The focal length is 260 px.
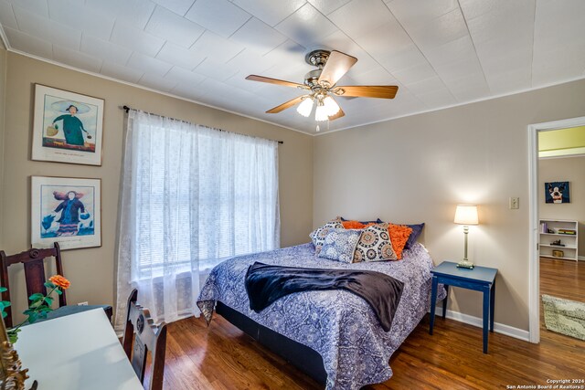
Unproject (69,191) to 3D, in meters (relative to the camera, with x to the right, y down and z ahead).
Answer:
(-1.96, -0.03, 2.30)

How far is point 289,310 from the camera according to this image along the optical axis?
1916mm

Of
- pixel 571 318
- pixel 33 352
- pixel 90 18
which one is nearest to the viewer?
pixel 33 352

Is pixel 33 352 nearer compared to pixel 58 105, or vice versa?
pixel 33 352

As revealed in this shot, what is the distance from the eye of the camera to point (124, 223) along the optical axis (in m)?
2.58

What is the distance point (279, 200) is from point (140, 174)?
6.28ft

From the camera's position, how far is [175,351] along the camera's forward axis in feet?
7.72

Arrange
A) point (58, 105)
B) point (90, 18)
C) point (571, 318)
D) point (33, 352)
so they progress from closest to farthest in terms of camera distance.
point (33, 352), point (90, 18), point (58, 105), point (571, 318)

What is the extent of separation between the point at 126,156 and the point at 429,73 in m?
2.96

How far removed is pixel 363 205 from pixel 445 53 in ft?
7.40

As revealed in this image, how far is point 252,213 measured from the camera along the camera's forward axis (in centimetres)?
362

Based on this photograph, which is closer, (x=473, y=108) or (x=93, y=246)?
(x=93, y=246)

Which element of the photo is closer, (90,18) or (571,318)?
(90,18)

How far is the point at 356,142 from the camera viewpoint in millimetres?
3994

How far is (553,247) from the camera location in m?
5.98

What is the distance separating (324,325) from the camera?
5.54 feet

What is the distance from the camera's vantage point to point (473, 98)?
2.89 metres

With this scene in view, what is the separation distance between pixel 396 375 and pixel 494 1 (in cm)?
259

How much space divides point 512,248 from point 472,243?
0.35m

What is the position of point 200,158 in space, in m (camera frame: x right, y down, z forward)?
(-1.09, -0.43, 3.12)

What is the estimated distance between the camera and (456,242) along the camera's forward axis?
3057 mm

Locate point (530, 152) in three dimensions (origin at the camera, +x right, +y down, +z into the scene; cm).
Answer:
(236, -43, 261)

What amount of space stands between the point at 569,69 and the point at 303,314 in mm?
3017
